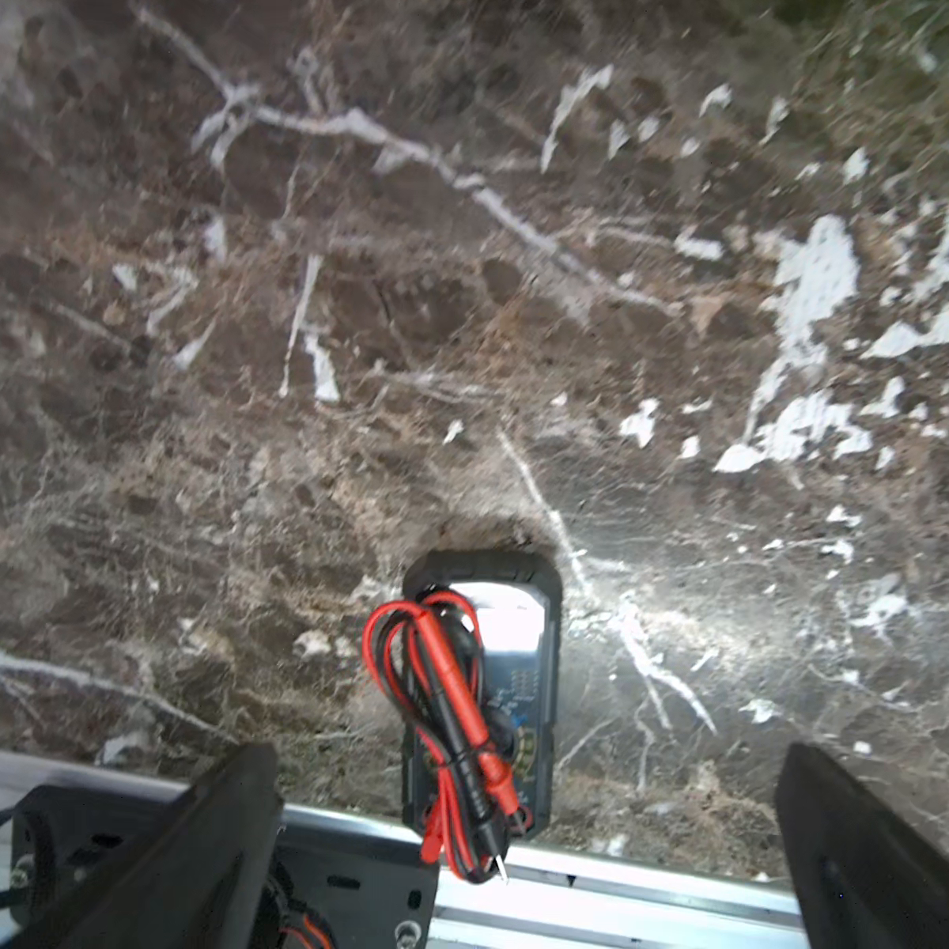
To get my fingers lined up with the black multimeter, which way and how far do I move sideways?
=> 0.005 meters left.
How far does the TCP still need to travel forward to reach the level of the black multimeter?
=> 0.105 meters.
